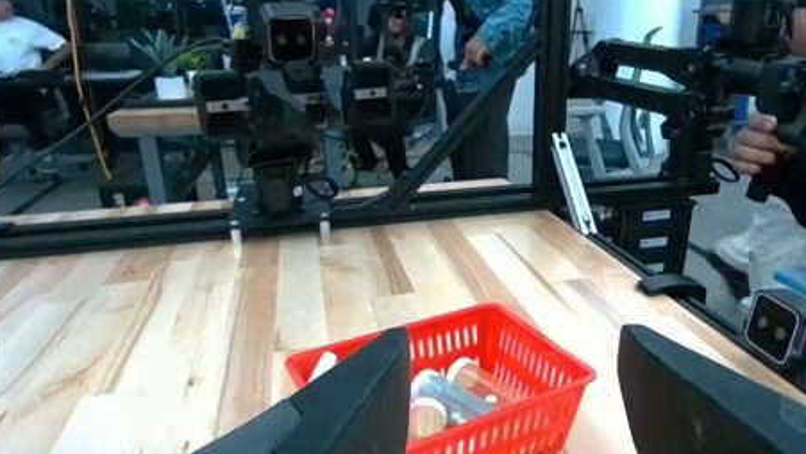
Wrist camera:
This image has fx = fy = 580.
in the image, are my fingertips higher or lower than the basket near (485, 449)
Higher

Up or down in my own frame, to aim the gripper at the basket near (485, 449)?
Down

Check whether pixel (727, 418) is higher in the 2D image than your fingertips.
No

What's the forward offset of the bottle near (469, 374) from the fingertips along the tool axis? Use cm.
About 24.8 cm

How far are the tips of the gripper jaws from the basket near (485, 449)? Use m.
About 0.218 m

